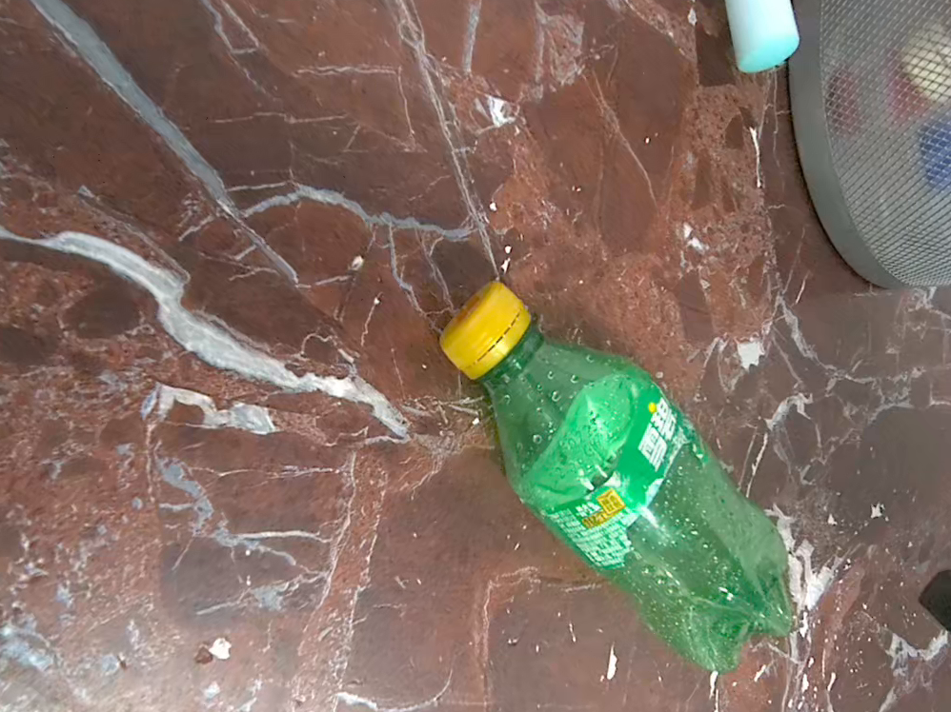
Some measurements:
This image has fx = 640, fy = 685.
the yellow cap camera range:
0.207 m
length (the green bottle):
0.152 m
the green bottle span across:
0.058 m
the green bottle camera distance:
0.206 m
